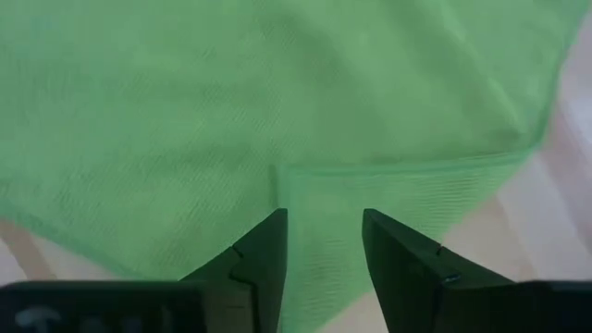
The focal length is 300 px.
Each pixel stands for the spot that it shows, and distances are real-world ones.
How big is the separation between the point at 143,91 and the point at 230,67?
4.2 centimetres

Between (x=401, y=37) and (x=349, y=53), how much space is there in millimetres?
34

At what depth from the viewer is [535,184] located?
0.192 meters

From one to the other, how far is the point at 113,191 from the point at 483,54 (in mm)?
215

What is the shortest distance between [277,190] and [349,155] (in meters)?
0.042

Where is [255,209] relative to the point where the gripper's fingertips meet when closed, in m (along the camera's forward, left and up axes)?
(0.036, 0.031, -0.002)

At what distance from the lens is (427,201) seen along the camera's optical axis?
167 mm

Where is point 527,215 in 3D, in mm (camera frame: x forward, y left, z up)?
(189, -147, -31)

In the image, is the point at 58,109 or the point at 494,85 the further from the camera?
the point at 494,85

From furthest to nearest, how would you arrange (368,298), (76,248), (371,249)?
(368,298) > (76,248) > (371,249)

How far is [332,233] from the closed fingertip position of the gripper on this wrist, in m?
0.048

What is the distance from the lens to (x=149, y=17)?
0.473ft

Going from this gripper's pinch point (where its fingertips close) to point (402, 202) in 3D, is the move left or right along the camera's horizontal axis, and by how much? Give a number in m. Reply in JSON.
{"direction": "right", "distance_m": 0.047}

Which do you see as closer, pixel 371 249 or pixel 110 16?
pixel 371 249

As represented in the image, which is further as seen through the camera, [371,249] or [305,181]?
[305,181]

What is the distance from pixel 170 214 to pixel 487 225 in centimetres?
18.0

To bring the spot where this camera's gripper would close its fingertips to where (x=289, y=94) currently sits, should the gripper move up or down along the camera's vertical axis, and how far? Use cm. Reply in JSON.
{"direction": "up", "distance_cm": 5.5}

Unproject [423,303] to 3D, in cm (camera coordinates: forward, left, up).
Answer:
(6.6, -2.8, -3.0)

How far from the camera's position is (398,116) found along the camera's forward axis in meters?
0.165

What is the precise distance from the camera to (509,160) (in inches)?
7.23

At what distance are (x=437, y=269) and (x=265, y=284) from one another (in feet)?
0.121

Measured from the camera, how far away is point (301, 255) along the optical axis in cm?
14.9

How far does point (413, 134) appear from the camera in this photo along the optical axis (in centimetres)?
16.7

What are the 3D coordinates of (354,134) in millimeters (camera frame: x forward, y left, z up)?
(159, -30, 18)

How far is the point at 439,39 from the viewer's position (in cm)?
17.2

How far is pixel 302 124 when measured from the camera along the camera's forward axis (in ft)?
0.499

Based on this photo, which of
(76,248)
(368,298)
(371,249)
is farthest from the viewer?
(368,298)
